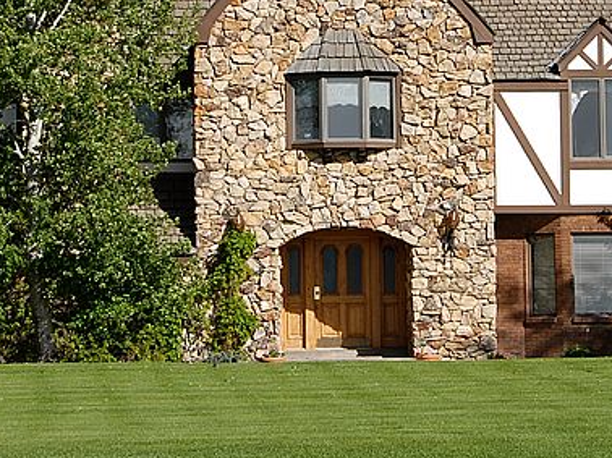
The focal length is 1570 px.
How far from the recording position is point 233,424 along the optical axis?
1570 cm

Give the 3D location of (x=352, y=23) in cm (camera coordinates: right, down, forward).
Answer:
(80, -359, 2718)

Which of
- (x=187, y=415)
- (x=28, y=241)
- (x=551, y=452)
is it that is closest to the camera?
(x=551, y=452)

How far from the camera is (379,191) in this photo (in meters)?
27.3

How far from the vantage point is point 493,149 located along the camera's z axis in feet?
89.8

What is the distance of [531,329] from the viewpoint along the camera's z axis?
28.6m

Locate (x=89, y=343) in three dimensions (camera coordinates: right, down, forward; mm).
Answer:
(-3565, 1890, 26145)

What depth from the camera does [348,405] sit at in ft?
57.8

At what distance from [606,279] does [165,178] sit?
826 cm

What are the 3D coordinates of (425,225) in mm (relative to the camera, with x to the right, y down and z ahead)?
(2081, -57, 27376)

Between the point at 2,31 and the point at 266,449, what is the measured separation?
42.6ft

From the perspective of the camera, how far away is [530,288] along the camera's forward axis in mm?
28564

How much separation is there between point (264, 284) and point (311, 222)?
4.38 ft

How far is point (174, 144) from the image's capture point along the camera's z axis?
2605 centimetres

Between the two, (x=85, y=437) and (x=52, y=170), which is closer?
(x=85, y=437)

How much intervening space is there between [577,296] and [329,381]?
876 centimetres

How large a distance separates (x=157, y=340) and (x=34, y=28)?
5574mm

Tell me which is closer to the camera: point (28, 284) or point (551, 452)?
point (551, 452)

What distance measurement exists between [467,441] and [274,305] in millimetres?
13351

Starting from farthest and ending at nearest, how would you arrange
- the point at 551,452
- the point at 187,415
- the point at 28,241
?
1. the point at 28,241
2. the point at 187,415
3. the point at 551,452

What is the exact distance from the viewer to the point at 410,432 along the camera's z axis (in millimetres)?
14680

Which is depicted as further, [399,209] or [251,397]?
[399,209]

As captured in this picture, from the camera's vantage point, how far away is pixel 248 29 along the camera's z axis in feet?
88.9
